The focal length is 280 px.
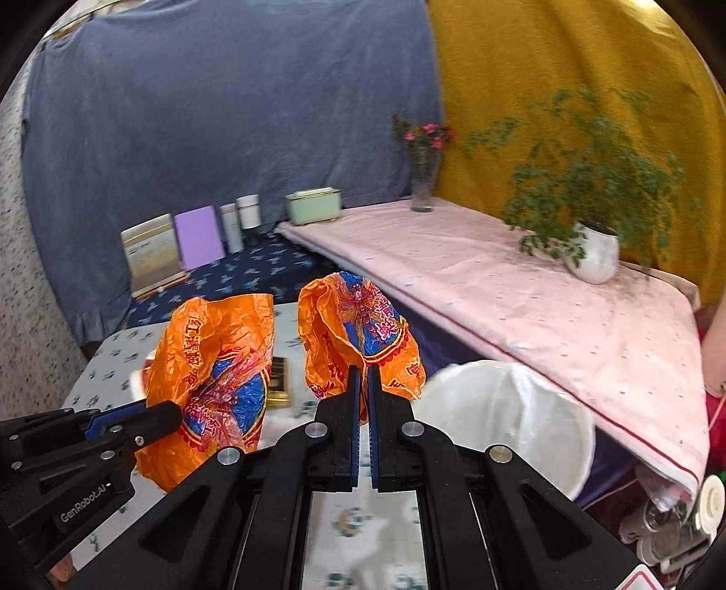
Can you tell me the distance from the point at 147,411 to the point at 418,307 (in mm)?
470

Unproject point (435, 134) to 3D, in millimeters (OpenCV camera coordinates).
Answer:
(278, -671, 938)

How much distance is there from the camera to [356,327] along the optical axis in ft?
0.45

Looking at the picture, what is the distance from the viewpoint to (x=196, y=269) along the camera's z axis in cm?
88.3

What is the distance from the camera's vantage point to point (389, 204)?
1.22m

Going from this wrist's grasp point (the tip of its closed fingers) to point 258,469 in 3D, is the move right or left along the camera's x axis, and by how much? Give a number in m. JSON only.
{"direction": "left", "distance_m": 0.031}

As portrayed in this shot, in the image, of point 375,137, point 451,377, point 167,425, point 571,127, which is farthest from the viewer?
point 375,137

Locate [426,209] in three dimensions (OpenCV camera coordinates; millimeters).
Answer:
(260, -407, 1133)

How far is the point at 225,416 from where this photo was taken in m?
0.14

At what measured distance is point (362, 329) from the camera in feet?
0.45

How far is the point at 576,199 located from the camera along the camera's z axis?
53.6cm

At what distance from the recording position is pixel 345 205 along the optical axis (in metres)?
1.21

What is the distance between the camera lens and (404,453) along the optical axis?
7.3cm

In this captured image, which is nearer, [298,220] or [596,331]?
[596,331]

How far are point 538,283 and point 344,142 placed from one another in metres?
0.93

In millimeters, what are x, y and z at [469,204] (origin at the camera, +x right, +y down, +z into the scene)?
(461, -447, 1131)

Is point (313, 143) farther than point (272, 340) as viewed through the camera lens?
Yes

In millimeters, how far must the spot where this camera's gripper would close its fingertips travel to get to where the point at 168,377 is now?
121

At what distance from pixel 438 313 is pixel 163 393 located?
43.9 centimetres

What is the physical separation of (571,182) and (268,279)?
880 millimetres

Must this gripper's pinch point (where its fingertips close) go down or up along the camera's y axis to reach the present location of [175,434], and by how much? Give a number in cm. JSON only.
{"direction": "down", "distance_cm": 4.0}

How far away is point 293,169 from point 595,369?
1.14m

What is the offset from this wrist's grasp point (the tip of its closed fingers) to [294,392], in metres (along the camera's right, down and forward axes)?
(-0.100, 0.086, 0.244)

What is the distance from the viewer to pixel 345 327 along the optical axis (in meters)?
0.13

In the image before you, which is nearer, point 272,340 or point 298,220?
point 272,340

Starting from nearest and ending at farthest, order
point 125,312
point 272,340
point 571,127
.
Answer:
point 272,340
point 571,127
point 125,312

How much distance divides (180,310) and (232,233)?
951 mm
